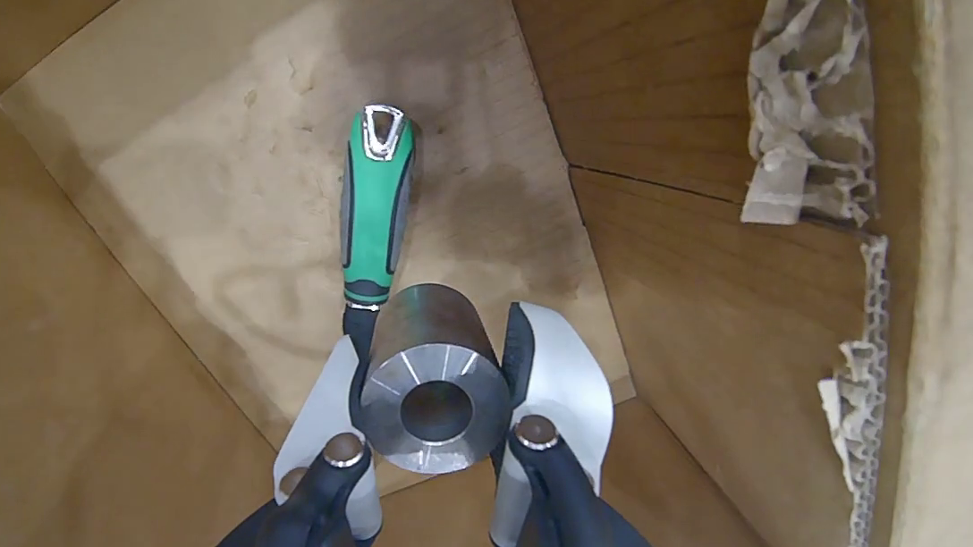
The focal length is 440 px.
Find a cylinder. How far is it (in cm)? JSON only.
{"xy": [430, 405], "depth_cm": 10.4}
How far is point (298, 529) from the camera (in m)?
0.071
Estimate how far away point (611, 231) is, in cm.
18.8
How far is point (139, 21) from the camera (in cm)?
17.1
